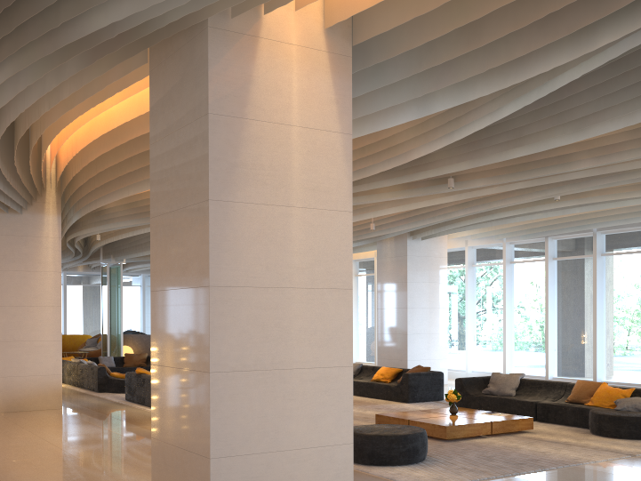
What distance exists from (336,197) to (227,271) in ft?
3.72

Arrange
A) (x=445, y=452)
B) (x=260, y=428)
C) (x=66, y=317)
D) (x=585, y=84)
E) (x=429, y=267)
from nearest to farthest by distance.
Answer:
1. (x=260, y=428)
2. (x=585, y=84)
3. (x=445, y=452)
4. (x=429, y=267)
5. (x=66, y=317)

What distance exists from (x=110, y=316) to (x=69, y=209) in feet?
38.0

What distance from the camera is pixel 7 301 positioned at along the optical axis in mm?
14050

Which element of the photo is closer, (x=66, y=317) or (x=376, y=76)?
(x=376, y=76)

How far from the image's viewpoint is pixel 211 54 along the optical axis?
5.91 meters

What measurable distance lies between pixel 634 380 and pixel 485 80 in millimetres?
11611

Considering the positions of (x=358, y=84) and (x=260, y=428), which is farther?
(x=358, y=84)

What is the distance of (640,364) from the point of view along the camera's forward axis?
52.8 ft

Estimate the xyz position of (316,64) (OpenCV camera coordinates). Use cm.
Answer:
(-2, -137, 638)

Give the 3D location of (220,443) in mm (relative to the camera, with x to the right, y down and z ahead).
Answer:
(-729, 1476, 5660)

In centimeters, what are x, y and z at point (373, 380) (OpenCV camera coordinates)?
(111, 289, 1616)

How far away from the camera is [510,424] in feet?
34.8

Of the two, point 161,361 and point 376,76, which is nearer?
point 161,361

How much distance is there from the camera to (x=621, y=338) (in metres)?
16.5

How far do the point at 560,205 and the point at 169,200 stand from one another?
28.4 feet

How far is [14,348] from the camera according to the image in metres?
14.0

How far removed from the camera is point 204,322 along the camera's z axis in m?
5.77

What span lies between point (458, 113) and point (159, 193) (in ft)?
10.5

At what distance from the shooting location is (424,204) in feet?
43.6

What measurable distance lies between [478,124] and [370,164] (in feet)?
7.96

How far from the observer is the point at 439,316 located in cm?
1914

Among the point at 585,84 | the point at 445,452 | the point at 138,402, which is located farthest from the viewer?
the point at 138,402
